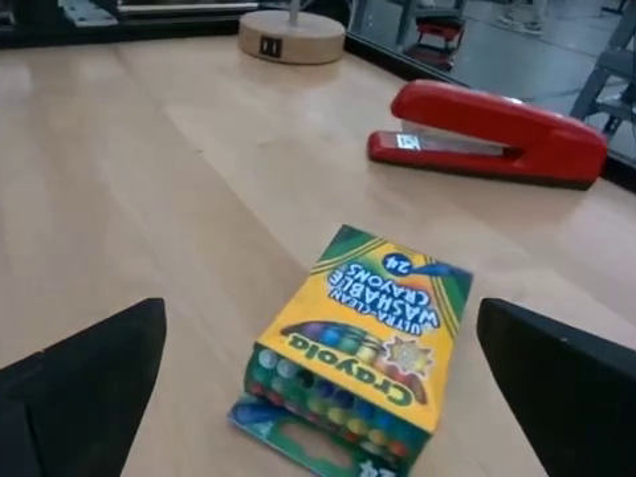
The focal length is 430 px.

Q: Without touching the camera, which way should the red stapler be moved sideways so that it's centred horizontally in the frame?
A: Left
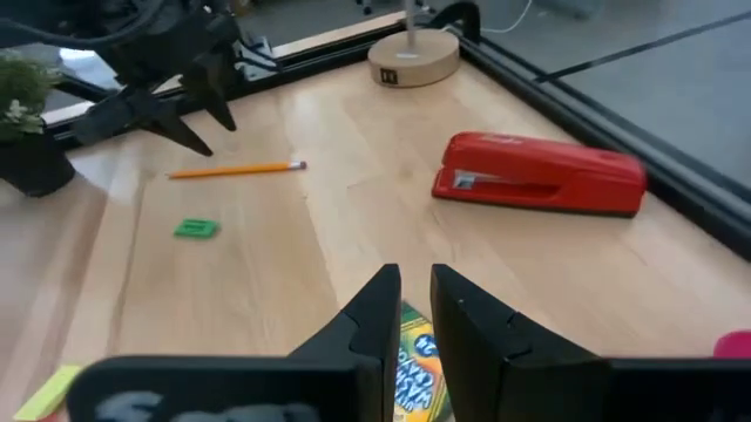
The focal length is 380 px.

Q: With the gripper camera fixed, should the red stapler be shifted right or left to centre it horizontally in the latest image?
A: Left
